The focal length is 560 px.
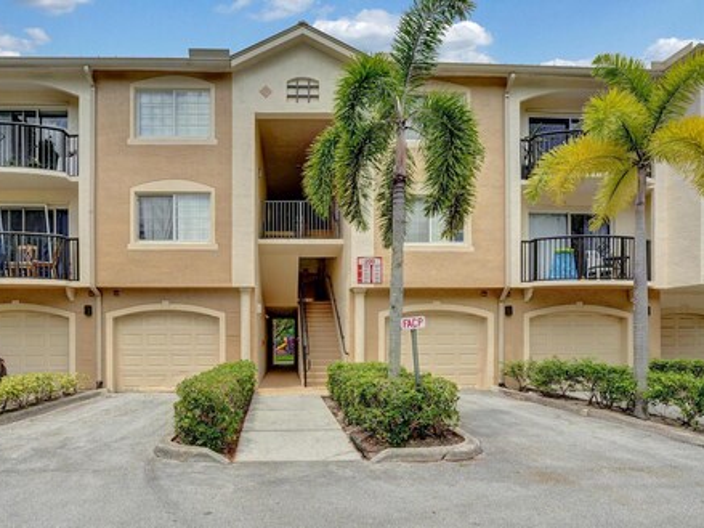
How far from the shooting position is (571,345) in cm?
1565

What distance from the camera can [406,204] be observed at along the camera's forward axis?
9.99m

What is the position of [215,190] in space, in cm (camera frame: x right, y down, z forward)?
(-346, -187, 1393)

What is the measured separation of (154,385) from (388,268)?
6.75 metres

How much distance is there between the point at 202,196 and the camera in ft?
45.9

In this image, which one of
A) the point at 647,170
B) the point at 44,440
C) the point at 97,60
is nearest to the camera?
the point at 44,440

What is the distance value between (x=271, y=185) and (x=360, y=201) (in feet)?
37.2

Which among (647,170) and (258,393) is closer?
(647,170)

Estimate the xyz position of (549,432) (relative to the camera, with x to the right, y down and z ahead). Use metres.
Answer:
(3.19, 2.74, 9.39)

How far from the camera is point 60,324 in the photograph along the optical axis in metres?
14.0

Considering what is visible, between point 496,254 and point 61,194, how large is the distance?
11415mm

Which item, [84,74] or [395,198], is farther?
[84,74]

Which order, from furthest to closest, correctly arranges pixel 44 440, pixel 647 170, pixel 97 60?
pixel 97 60 > pixel 647 170 > pixel 44 440

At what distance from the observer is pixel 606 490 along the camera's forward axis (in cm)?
647

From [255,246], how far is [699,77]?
9728 millimetres

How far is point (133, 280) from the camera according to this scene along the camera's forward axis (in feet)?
44.6

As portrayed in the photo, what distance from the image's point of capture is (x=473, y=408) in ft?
38.1

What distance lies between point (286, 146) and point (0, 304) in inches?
349

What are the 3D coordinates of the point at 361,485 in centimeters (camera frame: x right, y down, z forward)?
(10, 252, 640)

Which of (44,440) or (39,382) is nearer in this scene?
(44,440)

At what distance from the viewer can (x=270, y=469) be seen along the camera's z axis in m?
6.96

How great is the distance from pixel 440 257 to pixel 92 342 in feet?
30.0

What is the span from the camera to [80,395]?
12198mm
